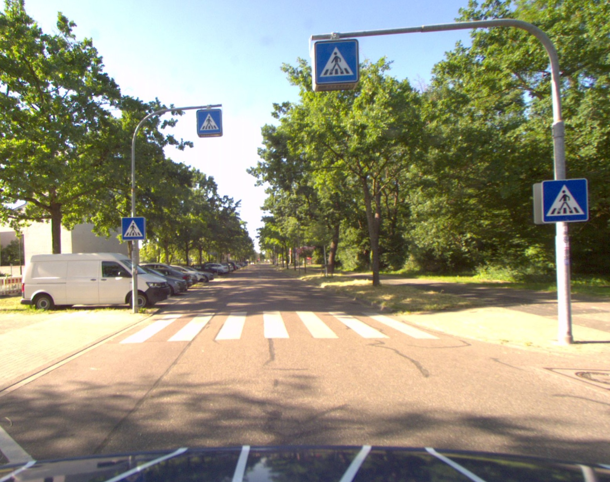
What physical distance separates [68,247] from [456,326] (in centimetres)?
4310

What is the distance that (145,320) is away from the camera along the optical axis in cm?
1040

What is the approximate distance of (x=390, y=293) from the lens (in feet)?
51.9

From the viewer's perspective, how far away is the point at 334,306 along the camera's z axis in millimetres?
13933

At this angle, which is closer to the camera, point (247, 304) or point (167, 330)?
point (167, 330)

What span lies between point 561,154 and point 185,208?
40.0 metres

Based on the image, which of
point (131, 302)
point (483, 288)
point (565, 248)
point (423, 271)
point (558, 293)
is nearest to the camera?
point (131, 302)

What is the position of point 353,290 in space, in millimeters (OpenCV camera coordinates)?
(2186, 2439, 17869)

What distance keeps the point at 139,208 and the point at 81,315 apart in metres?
17.0

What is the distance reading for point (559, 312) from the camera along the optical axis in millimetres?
10955

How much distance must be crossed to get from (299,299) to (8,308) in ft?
39.0

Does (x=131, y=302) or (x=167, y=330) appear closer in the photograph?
(x=167, y=330)

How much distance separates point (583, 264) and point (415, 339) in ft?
47.0

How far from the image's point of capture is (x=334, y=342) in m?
7.36

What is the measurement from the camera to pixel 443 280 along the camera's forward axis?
2322 centimetres

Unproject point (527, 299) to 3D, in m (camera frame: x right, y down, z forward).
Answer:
(7.41, 2.06, 13.60)

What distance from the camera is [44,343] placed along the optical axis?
7140 mm

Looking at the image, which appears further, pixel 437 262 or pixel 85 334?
pixel 437 262

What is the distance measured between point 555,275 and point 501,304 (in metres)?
8.22

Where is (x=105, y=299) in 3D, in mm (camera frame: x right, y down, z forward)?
(-7043, 2021, 11462)

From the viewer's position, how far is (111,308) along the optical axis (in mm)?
12940

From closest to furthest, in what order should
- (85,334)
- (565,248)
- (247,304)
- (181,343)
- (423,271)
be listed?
(181,343) < (85,334) < (247,304) < (565,248) < (423,271)

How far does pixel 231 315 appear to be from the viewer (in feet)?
35.5
